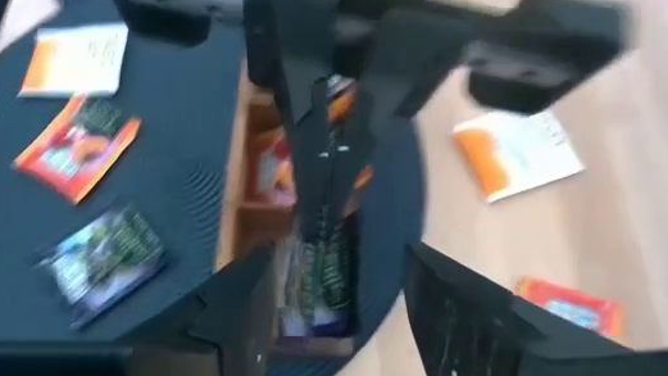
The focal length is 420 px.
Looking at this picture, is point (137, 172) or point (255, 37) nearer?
point (255, 37)

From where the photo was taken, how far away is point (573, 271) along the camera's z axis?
301 mm

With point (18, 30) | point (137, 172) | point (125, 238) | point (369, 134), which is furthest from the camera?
point (18, 30)

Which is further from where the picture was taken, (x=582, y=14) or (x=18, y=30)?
(x=18, y=30)

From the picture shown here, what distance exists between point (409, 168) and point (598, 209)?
0.464 feet

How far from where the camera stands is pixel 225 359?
0.058 metres

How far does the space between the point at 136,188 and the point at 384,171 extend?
187 millimetres

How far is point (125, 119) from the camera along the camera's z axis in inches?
12.53

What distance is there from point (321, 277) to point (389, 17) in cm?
13.2

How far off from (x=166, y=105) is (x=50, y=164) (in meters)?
0.097

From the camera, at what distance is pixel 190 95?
13.16 inches

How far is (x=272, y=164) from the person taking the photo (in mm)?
275

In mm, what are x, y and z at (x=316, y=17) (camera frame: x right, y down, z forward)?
(-6, -54, 132)

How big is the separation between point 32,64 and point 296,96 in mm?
323

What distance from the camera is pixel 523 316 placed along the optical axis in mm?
69

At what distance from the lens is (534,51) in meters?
0.155

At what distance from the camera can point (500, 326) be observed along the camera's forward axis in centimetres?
6.6

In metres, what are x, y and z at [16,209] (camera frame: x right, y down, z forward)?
(-0.235, 0.016, 0.289)

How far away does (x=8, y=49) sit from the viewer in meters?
0.341

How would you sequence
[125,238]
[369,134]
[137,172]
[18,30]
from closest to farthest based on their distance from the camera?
[369,134]
[125,238]
[137,172]
[18,30]

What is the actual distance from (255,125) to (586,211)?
0.822ft

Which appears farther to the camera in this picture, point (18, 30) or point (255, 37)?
point (18, 30)

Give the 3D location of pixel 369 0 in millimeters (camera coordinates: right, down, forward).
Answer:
(12, -65, 147)
